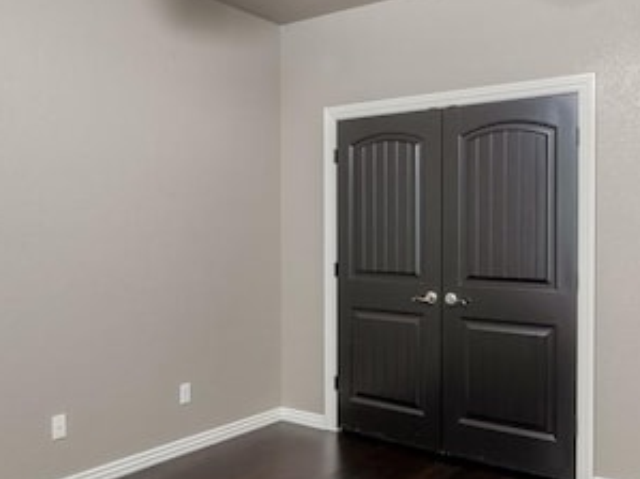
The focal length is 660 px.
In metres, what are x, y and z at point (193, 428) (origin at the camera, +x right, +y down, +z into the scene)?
(-0.78, 1.17, 4.06)

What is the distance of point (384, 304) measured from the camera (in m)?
4.22

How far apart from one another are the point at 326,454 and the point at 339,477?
1.25 ft

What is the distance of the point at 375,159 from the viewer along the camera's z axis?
13.9 ft

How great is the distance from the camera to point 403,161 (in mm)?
4101

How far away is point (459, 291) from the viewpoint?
3.87m

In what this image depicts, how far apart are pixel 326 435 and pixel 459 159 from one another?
2.00 meters

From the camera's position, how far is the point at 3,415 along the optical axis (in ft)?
10.3

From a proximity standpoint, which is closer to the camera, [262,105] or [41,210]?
[41,210]

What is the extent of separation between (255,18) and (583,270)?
8.78 feet

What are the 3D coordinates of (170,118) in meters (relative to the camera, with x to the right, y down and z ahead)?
(-0.89, -0.72, 3.89)

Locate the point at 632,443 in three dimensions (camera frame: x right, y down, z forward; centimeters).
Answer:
(158, 103, 329)

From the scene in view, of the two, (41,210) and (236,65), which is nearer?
(41,210)

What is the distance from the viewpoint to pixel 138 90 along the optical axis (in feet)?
12.2

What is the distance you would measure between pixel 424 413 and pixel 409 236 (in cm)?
110

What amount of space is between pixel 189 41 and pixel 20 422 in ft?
7.66

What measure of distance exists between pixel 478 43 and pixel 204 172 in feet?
5.96

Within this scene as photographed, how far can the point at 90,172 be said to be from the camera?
3494mm

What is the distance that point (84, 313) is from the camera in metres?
3.47

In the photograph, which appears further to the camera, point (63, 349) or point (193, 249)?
point (193, 249)

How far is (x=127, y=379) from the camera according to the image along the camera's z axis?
12.1 feet
